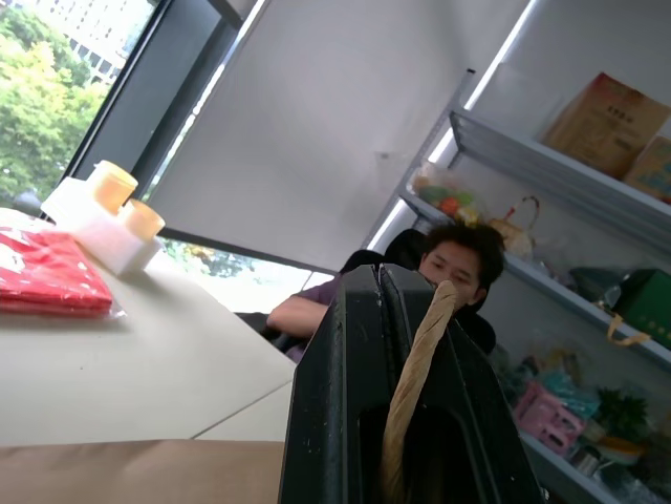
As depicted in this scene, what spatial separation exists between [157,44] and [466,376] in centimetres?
112.2

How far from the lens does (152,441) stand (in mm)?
345

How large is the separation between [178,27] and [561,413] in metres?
1.613

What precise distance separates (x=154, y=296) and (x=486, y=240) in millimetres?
807

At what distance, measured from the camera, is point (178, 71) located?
941 mm

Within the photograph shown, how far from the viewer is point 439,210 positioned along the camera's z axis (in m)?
1.570

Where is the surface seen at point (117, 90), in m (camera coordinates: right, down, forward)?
(-0.522, -0.388, 0.981)

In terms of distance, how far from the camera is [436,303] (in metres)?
0.069

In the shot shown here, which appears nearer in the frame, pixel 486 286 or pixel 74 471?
pixel 74 471

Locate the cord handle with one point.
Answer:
(414, 383)

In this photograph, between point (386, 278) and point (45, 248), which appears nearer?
point (386, 278)

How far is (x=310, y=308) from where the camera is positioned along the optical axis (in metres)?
1.003

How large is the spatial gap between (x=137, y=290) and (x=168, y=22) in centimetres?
71.5

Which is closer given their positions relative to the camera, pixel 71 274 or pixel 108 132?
pixel 71 274

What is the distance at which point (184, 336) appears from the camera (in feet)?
1.800

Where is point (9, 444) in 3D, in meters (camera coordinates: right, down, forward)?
(-0.218, 0.129, 0.273)

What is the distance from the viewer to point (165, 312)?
578mm

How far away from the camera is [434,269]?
106.9cm
